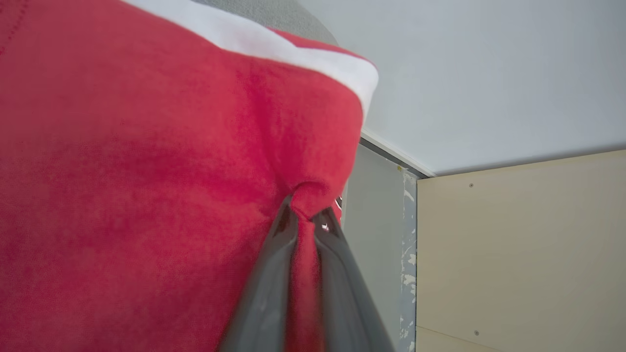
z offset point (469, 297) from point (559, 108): 140 millimetres
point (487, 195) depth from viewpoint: 849 millimetres
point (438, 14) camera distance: 381 millimetres
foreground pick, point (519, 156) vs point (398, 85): point (398, 85)
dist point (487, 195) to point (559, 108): 370 millimetres
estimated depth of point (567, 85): 480 millimetres
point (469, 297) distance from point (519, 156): 508 millimetres
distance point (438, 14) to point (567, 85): 357 millimetres
